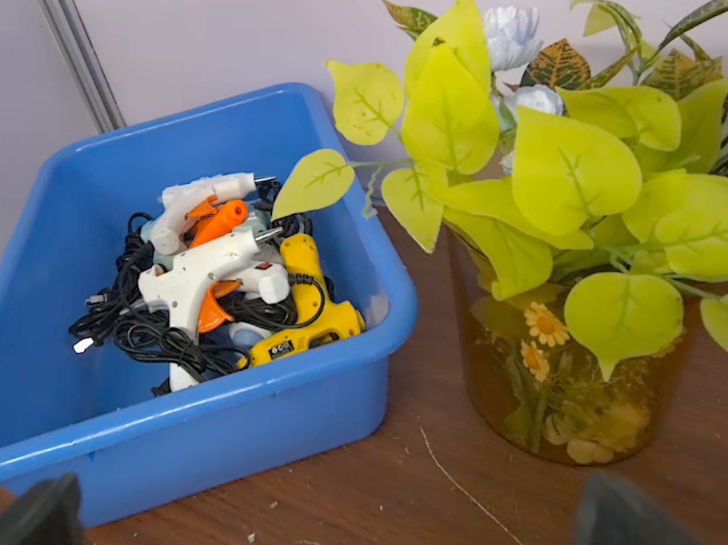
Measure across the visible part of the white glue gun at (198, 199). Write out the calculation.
True size ≈ 11.4 cm
Endpoints: (149, 239), (230, 174)
Apparent size = √((230 - 149)² + (239 - 174)²) = 104 px
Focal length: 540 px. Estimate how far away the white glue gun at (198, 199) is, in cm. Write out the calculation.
Depth = focal length × true size / apparent size = 540 × 11.4 / 104 = 59.2 cm
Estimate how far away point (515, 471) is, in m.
0.37
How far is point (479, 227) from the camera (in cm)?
24.6
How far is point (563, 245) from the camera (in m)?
0.23
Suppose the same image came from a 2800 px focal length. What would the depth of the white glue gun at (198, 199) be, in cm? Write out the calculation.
Depth = focal length × true size / apparent size = 2800 × 11.4 / 104 = 306.9 cm
